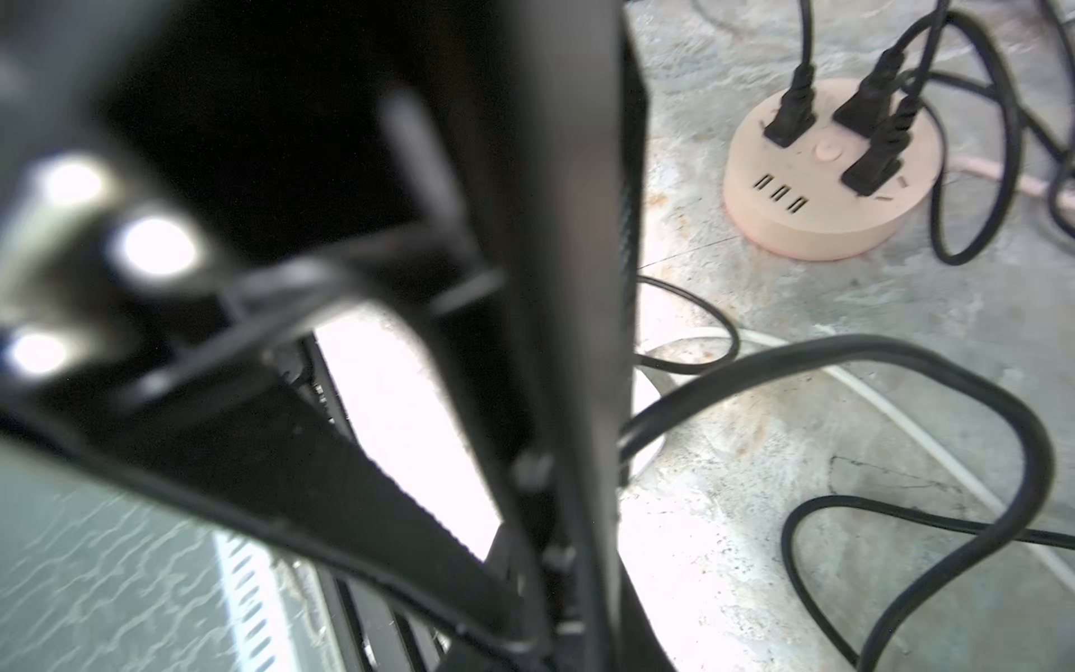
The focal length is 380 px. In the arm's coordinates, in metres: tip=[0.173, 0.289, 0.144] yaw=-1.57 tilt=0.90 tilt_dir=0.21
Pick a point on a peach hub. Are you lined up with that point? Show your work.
Peach hub: pixel (831, 175)
Where the gripper would land if it went straight down: (606, 526)
Error right in the picture ≈ 0.144 m
Error up in the picture ≈ 0.176 m
Picture right, in the arm's axes = (cos(yaw), sin(yaw)) = (cos(-1.57), sin(-1.57)) = (0.001, -1.000)
Picture up, in the arm's axes = (-sin(yaw), cos(yaw)) = (1.000, 0.001)
Move = error right * picture right + error up * picture up = 0.144 * (0.001, -1.000) + 0.176 * (1.000, 0.001) = (0.176, -0.144) m
New position = tip + move = (0.173, 0.289) + (0.176, -0.144) = (0.349, 0.145) m
Length of the move = sqrt(0.176^2 + (-0.144)^2) = 0.227 m
Lined up (within 0.02 m)? 0.227 >= 0.02, so no
